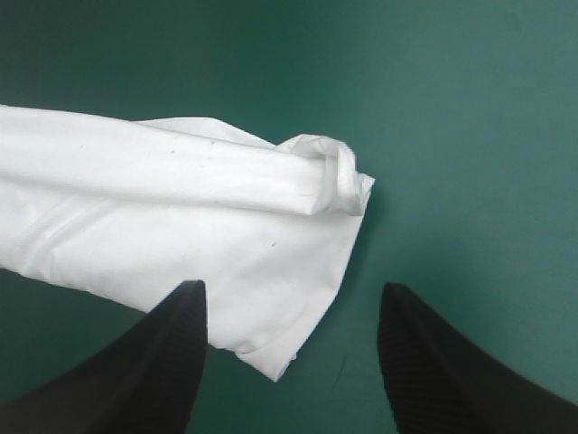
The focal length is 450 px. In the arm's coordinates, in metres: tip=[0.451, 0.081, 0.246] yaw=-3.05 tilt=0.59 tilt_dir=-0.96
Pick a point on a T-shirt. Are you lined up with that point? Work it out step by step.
T-shirt: at (181, 209)
Going straight down, the gripper lands at: (373, 285)
Offset right in the picture ≈ -0.134 m
Offset up in the picture ≈ 0.049 m
Picture right, in the arm's axes = (cos(yaw), sin(yaw)) = (cos(-3.05), sin(-3.05)) = (-0.996, -0.091)
Picture up, in the arm's axes = (-sin(yaw), cos(yaw)) = (0.091, -0.996)
Move = offset right × picture right + offset up × picture up = -0.134 × (-0.996, -0.091) + 0.049 × (0.091, -0.996) = (0.138, -0.037) m
Target = tip + move = (0.451, 0.081) + (0.138, -0.037) = (0.589, 0.044) m
Distance to move = √(0.138² + (-0.037)²) = 0.143 m
Lined up (within 0.02 m)? 0.143 ≥ 0.02, so no
